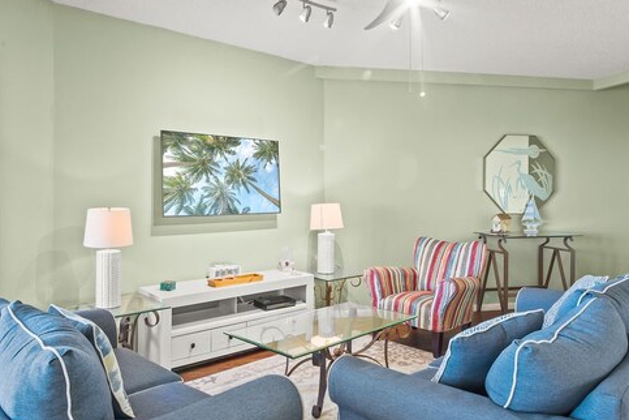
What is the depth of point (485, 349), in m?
1.738
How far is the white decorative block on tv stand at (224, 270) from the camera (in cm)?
414.5
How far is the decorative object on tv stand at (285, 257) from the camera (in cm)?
455.1
